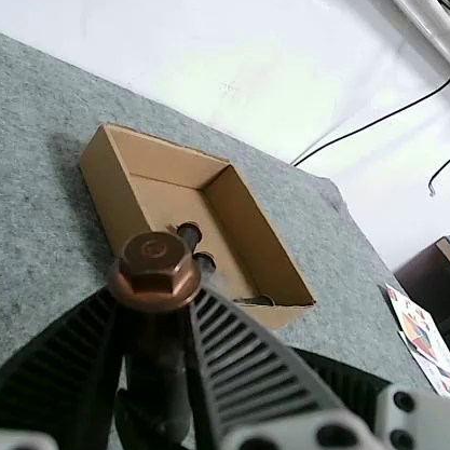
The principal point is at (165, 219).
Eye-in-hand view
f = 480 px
Q1. Measured from the camera, what are the coordinates of the copper bolt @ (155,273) along x right, y down, z forward? Please use centimeters.
A1. (-0.2, 1.2, 10.5)

